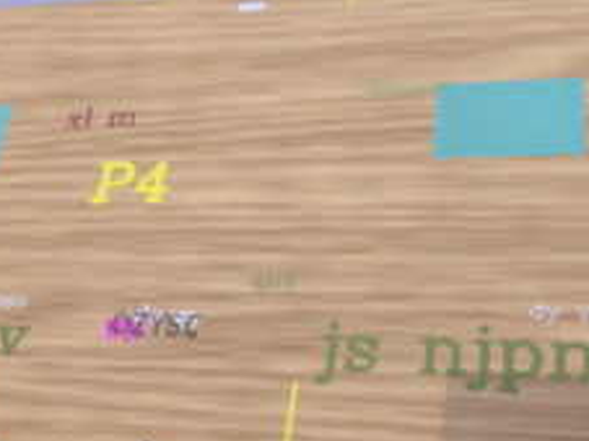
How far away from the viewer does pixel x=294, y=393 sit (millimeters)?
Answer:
237
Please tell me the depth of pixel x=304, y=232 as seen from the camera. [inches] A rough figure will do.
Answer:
10
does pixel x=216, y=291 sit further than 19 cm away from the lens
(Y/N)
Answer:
Y.
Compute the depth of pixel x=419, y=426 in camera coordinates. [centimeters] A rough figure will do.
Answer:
23
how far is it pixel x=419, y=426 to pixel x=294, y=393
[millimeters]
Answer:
29
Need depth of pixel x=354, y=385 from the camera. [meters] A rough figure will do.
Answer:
0.23
